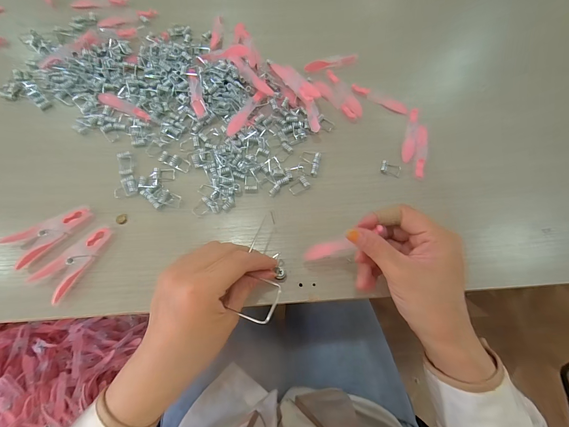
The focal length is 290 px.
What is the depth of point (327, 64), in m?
0.387
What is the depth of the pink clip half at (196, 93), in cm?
34.4
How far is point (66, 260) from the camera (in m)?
0.270
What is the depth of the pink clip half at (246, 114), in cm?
34.0
